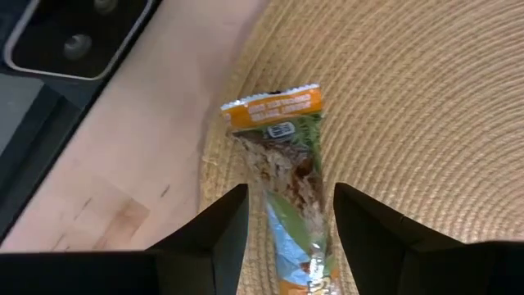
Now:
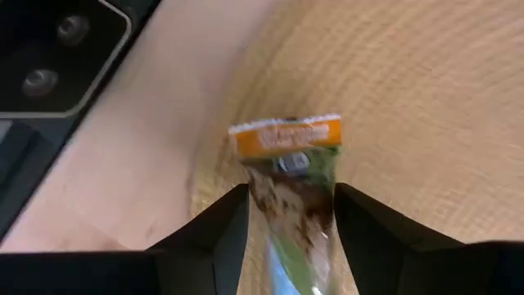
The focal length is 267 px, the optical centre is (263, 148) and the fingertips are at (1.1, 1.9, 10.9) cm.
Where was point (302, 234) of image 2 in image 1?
[295, 193]
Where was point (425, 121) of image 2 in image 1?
[413, 92]
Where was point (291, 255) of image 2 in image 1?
[287, 211]
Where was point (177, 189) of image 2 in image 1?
[189, 153]
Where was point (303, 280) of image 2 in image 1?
[300, 234]
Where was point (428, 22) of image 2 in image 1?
[418, 1]
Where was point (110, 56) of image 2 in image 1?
[133, 28]
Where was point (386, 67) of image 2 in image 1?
[380, 42]
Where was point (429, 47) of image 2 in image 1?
[418, 24]
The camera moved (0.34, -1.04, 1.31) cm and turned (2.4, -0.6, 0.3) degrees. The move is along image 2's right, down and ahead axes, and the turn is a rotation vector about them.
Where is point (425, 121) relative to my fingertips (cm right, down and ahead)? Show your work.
In image 1: (413, 92)
Lens distortion: small
Corrected for the turn = (413, 92) rotated by (-2.4, 0.6, -0.3) degrees = (415, 102)
Parallax in y = 102 - 121 = -19 px
Pixels from centre = 102 - 148 = -46 px
Depth = (focal length · move down - pixels from centre · move ahead) / parallax = (267 · (-1.04) - (-46) · 1.31) / (-19) = (-277.68 - (-60.26)) / (-19) = -217.42 / (-19) = 11.4 cm
Right of the camera = (x - centre x) · depth / focal length = (425 - 263) · 11.4 / 267 = 6.9 cm
Down from the camera = (y - centre y) · depth / focal length = (121 - 148) · 11.4 / 267 = -1.2 cm
From the fingertips = (right, down, depth) - fingertips = (6.9, -1.2, 11.4) - (1.1, 1.9, 10.9) = (5.8, -3.1, 0.5) cm
Between the fingers? no
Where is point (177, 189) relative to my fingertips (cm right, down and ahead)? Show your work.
In image 1: (189, 153)
Lens distortion: small
Corrected for the turn = (189, 153) rotated by (-2.4, 0.6, -0.3) degrees = (192, 165)
Parallax in y = 165 - 189 = -24 px
Pixels from centre = 165 - 148 = 17 px
Depth = (focal length · move down - pixels from centre · move ahead) / parallax = (267 · (-1.04) - 17 · 1.31) / (-24) = (-277.68 - 22.27) / (-24) = -299.95 / (-24) = 12.5 cm
Right of the camera = (x - centre x) · depth / focal length = (177 - 263) · 12.5 / 267 = -4.0 cm
Down from the camera = (y - centre y) · depth / focal length = (189 - 148) · 12.5 / 267 = 1.9 cm
From the fingertips = (right, down, depth) - fingertips = (-4.0, 1.9, 12.5) - (1.1, 1.9, 10.9) = (-5.1, 0.0, 1.6) cm
Between the fingers? no
